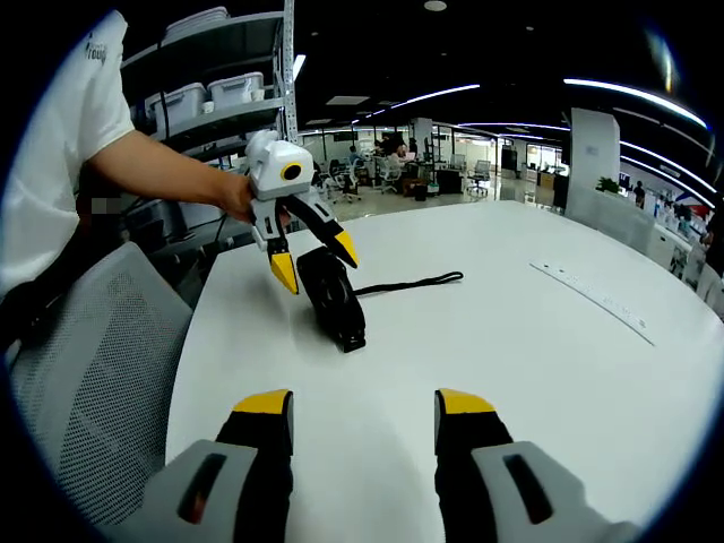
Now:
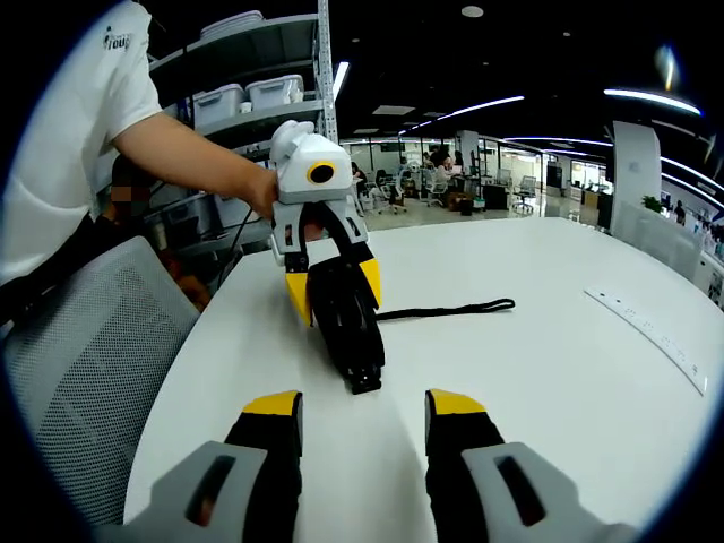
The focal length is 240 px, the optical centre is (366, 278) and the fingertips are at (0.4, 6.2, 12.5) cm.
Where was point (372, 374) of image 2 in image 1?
[358, 335]
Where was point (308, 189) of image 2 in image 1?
[281, 186]
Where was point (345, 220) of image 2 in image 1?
[314, 205]
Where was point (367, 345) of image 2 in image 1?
[350, 314]
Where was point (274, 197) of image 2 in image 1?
[250, 196]
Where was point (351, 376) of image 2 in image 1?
[341, 339]
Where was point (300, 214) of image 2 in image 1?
[274, 207]
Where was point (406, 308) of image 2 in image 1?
[373, 284]
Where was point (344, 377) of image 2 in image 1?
[336, 341]
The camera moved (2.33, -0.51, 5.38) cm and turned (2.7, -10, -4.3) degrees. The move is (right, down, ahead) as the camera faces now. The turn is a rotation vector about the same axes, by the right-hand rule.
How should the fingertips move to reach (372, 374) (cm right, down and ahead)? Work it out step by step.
Same point in image 1: (358, 335)
Lens distortion: too large to triangulate
Depth ≈ 17.6 cm
Right of the camera ≈ 0.5 cm
Down from the camera ≈ 7.4 cm
Offset = (right, down, depth) − fingertips = (0.5, 7.4, 17.6) − (0.4, 6.2, 12.5) = (0.1, 1.2, 5.1) cm
If I closed now, would that point be between the fingertips? no
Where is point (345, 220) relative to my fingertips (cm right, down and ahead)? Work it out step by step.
Same point in image 1: (314, 205)
Lens distortion: too large to triangulate
Depth ≈ 26.0 cm
Right of the camera ≈ -2.3 cm
Down from the camera ≈ -6.5 cm
Offset = (right, down, depth) − fingertips = (-2.3, -6.5, 26.0) − (0.4, 6.2, 12.5) = (-2.7, -12.7, 13.5) cm
If I closed now, would that point be between the fingertips? no
